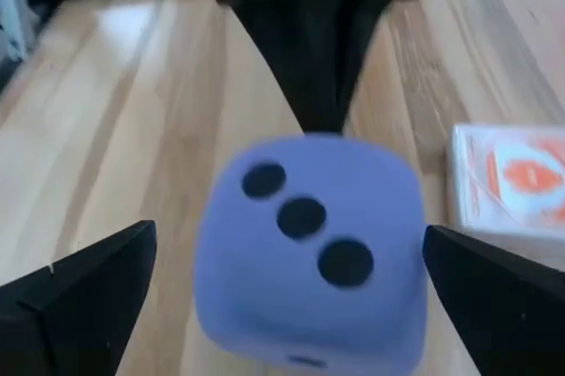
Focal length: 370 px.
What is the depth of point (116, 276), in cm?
8.2
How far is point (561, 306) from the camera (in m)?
0.064
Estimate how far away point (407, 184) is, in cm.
12.6
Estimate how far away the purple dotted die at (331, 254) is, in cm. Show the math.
Physical span ≈ 7.4 cm
Opposite edges: (196, 250), (420, 257)
Apparent span = √((420 − 196)² + (257 − 250)²) = 224 px
Distance from the camera = focal length × physical span ÷ apparent span = 370 × 7.4 ÷ 224 = 12.2 cm
